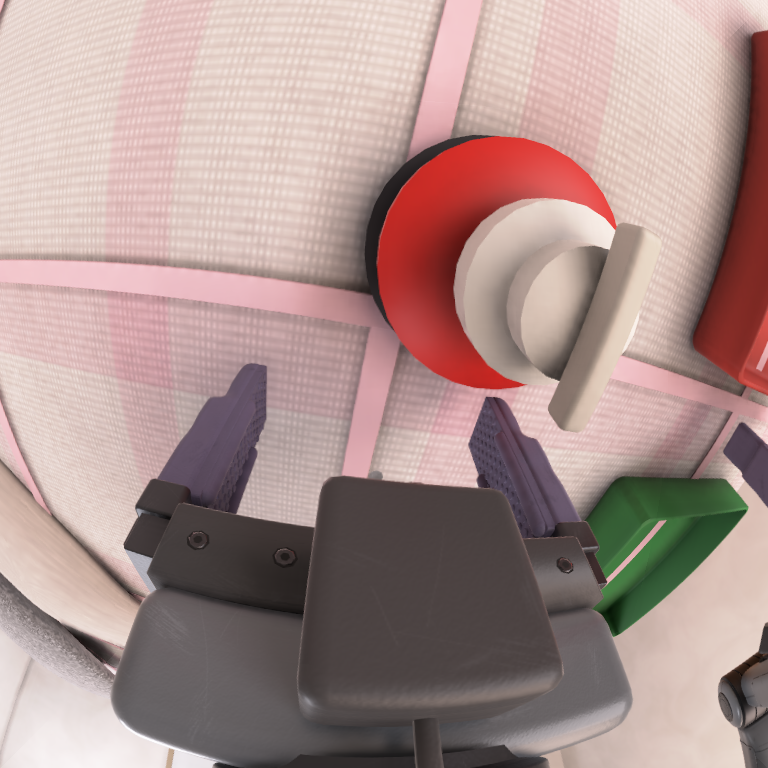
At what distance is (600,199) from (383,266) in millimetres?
87

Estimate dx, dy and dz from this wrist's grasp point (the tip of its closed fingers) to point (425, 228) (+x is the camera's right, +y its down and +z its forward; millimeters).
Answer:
(18, -60, -50)

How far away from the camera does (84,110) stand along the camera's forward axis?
10.2cm

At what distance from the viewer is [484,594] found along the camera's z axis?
0.04 metres

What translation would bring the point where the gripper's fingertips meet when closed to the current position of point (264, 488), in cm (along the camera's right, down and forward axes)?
(-7.5, 5.9, 6.7)

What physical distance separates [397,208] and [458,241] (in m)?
0.02

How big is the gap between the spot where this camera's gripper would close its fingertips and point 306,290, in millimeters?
62

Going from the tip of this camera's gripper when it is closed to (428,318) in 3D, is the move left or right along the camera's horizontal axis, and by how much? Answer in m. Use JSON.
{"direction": "right", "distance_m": 0.020}

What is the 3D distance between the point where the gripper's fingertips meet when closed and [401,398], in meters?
0.04

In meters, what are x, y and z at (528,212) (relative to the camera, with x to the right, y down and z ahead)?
(0.037, -0.043, 0.079)

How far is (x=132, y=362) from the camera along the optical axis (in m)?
0.18

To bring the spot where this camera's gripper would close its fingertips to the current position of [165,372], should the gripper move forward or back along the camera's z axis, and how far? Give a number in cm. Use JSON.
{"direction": "forward", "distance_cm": 2.2}

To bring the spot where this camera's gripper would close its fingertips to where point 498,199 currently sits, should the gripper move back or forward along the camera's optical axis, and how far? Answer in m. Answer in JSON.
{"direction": "back", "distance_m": 0.056}

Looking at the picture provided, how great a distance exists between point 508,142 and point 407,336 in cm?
8.0

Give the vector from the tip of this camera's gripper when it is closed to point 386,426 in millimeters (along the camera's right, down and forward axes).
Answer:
(6, 13, 44)

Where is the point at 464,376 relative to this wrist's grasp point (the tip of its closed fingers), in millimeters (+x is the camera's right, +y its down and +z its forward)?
(36, -13, -18)

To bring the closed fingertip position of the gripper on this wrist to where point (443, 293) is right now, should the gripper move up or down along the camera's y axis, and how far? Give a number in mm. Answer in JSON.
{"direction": "up", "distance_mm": 41}

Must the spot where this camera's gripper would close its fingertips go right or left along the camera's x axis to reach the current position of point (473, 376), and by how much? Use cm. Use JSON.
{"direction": "right", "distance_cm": 4.0}

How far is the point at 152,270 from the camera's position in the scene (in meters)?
0.15

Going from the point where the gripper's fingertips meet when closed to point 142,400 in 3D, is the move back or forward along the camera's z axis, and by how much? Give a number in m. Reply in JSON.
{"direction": "forward", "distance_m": 0.031}
